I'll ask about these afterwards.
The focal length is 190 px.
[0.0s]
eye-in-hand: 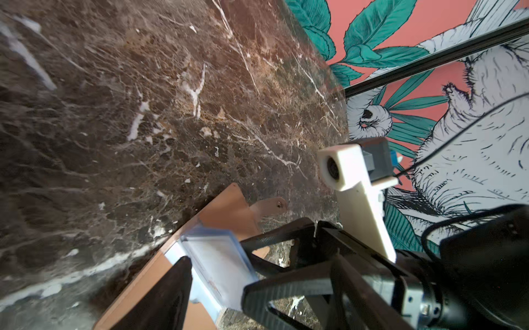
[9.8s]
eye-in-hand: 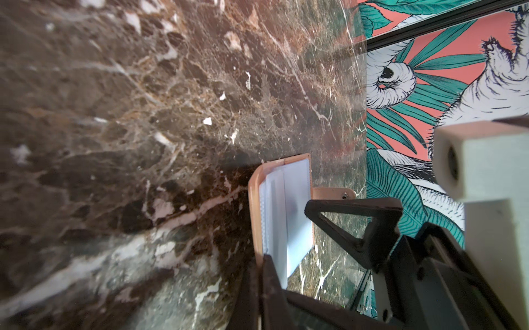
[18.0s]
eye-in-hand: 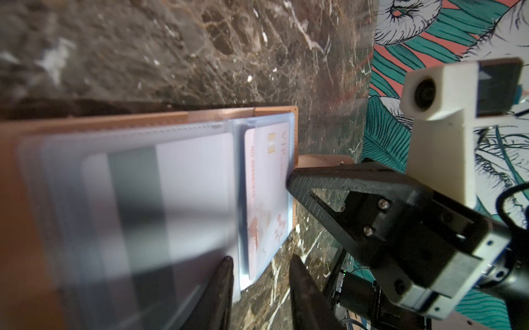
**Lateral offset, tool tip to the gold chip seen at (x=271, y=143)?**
Right: 0.009 m

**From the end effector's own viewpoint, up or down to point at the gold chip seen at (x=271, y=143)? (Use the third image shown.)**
Up

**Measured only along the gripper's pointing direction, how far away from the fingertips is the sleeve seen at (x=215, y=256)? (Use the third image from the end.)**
0.049 m

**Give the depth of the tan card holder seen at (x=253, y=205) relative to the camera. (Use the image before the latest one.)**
0.101 m

